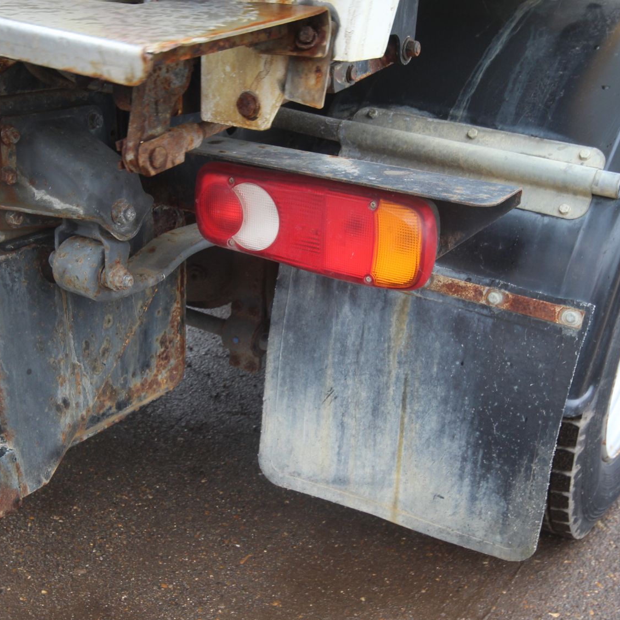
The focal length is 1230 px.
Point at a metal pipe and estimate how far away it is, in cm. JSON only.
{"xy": [458, 155], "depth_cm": 190.1}
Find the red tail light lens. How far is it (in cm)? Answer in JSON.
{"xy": [319, 224], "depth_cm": 173.8}
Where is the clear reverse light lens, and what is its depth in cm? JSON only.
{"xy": [256, 218], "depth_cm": 178.3}
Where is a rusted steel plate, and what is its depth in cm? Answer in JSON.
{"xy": [70, 354], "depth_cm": 194.6}
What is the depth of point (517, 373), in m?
1.922
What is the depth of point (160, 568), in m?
2.370
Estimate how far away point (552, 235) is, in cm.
188.2
